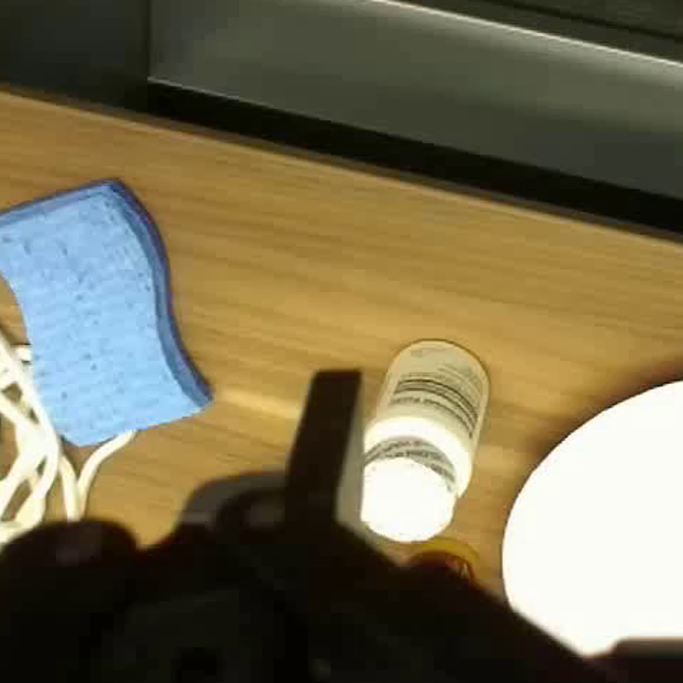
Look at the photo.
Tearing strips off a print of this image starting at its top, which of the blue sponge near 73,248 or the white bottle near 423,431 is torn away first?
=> the blue sponge
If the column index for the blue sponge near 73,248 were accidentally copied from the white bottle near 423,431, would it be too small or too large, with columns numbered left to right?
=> too large
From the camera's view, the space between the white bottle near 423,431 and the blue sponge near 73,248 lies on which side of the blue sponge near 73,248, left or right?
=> right
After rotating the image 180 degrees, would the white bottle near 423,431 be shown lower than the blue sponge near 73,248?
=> no
